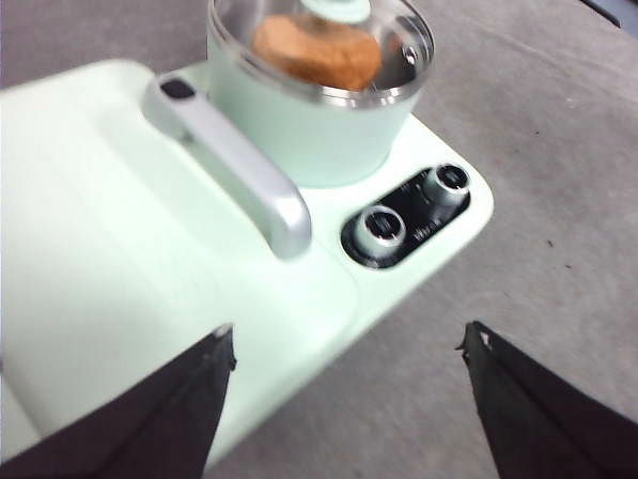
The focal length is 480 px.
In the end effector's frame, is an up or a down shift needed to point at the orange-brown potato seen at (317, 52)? up
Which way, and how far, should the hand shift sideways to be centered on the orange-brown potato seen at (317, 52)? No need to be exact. left: 2 centimeters
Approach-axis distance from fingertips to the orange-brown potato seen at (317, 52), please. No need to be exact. roughly 24 centimeters
